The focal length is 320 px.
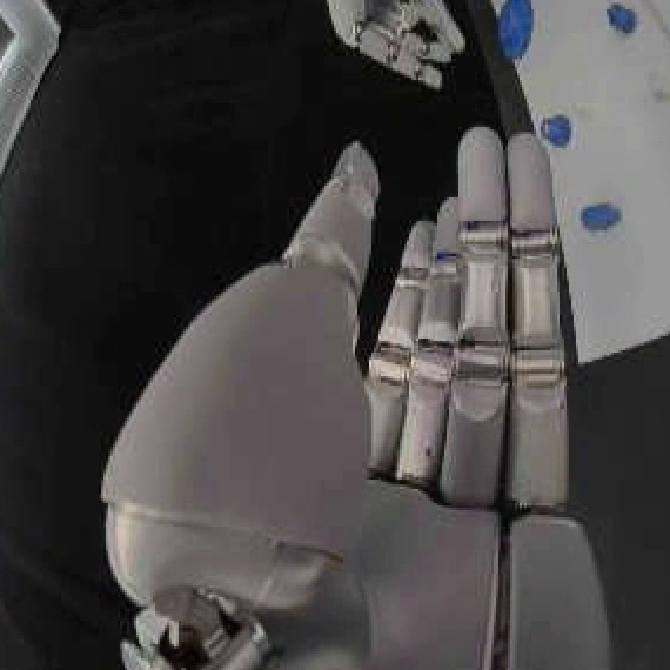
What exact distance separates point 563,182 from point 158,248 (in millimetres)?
852

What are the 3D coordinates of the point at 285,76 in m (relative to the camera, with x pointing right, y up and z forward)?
(-0.156, 0.649, 0.871)

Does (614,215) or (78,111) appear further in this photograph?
(78,111)

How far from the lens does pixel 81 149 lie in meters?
0.831

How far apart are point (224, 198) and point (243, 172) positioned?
7.9cm

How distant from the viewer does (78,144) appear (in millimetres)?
835

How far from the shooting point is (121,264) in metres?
0.743

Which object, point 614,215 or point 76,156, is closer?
point 614,215

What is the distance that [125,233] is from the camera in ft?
2.523

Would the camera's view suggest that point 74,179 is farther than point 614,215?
Yes

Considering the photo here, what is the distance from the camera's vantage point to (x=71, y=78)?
2.975ft

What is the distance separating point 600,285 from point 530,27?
219 mm

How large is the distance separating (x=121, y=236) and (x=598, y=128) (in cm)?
100.4

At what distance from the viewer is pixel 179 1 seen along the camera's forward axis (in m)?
0.974

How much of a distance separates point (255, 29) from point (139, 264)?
2.596ft

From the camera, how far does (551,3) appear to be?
18.0 centimetres

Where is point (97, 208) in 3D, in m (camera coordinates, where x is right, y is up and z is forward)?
(-0.727, 0.293, 0.786)

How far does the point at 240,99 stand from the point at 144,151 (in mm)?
333

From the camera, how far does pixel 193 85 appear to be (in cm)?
87.4

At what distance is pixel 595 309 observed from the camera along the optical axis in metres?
0.192

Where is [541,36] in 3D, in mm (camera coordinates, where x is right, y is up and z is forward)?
(196, 217, 208)
